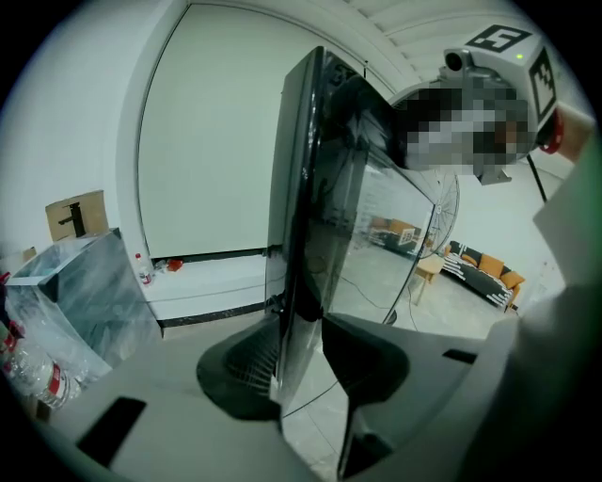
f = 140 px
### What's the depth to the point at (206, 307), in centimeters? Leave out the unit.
87.9

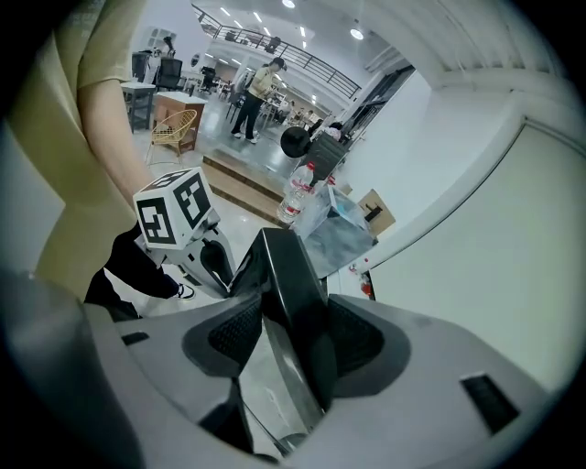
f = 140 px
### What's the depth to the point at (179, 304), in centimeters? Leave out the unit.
68.6

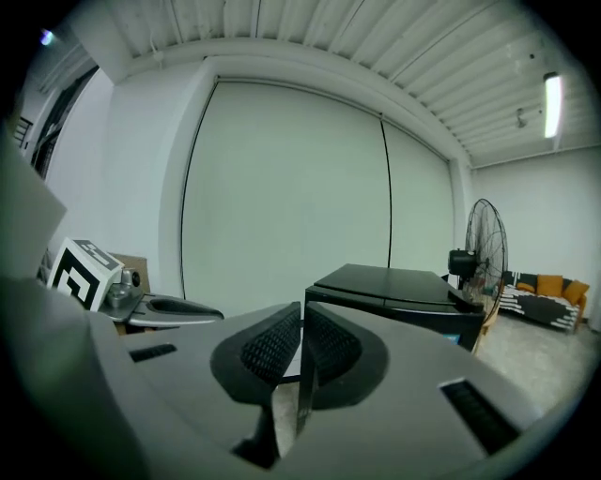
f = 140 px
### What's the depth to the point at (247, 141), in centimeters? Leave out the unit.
90.6

